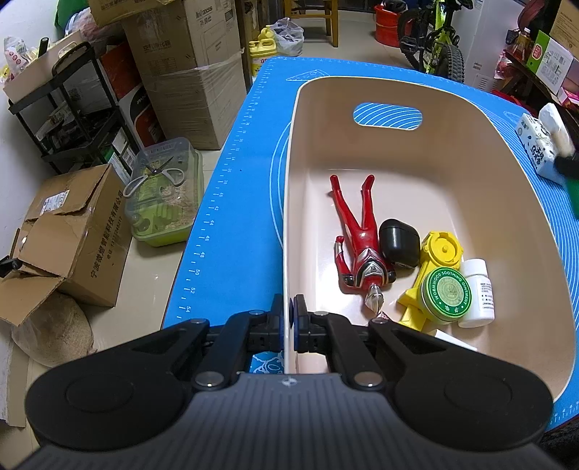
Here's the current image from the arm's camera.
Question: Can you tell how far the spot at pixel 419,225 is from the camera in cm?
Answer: Approx. 27.3 cm.

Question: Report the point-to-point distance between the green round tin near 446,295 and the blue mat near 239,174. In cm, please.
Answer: Approx. 26.1 cm.

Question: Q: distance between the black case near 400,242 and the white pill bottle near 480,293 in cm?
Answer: Approx. 9.1 cm.

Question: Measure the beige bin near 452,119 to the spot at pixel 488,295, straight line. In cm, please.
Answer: Approx. 18.8 cm.

